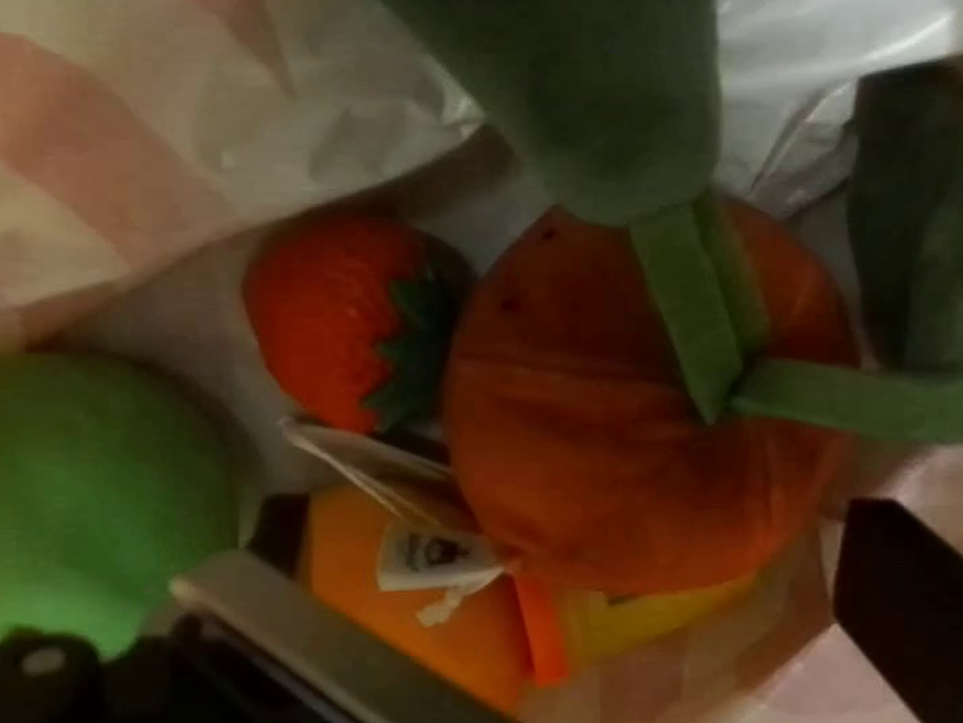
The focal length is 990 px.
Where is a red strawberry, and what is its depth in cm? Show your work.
Position in the image: (320, 320)
Endpoints: (319, 420), (375, 217)
Apparent size = √((375 - 319)² + (420 - 217)²) = 211 px
Physical size ≈ 4.5 cm
Distance = focal length · physical size / apparent size = 990 · 4.5 / 211 = 21.1 cm
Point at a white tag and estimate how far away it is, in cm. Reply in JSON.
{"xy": [418, 559], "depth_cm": 22.1}
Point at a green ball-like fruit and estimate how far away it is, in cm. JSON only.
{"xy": [53, 508], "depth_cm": 20.4}
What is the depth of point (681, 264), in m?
0.158
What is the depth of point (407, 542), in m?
0.224
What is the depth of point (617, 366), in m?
0.180
